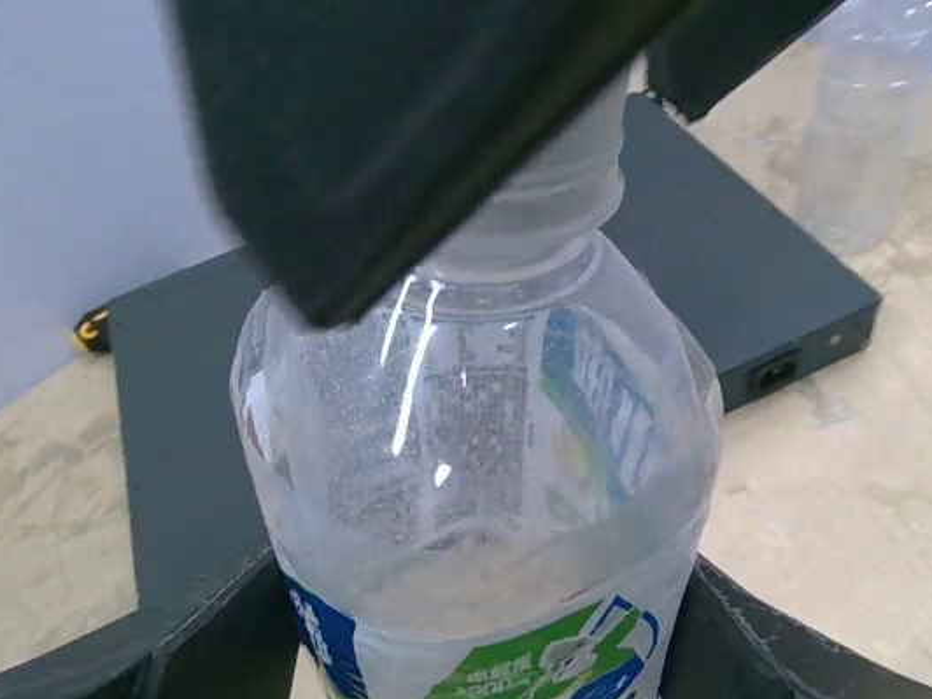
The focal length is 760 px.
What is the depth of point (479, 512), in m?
0.09
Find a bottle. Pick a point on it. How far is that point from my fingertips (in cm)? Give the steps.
Where the fingertips would meet: pixel (480, 549), depth ≈ 14.8 cm
Bottle: pixel (882, 35), depth ≈ 40.9 cm
Ahead = object depth − fingertip depth = 40.9 − 14.8 = 26.1 cm
Right of the fingertips ≈ 20.6 cm
Down from the fingertips ≈ -23.6 cm
Straight-line distance = √(ahead² + right² + down²) = √(26.1² + 20.6² + (-23.6)²) = 40.8 cm
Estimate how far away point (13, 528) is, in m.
0.49
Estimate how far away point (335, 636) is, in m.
0.10
